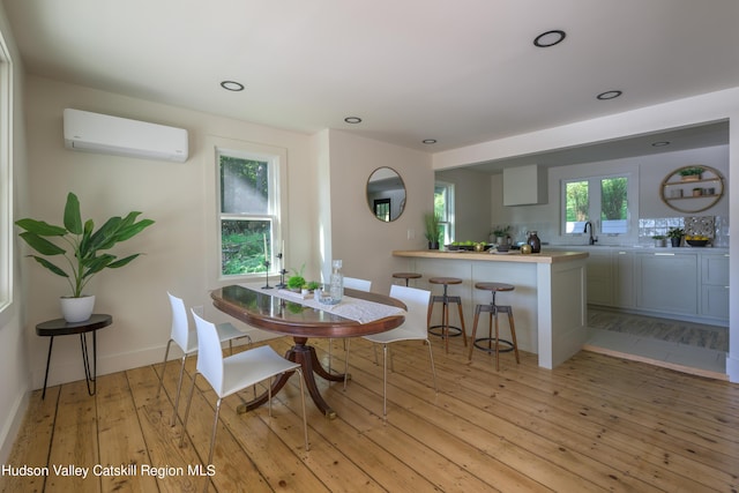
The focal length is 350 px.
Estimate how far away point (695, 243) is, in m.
4.547
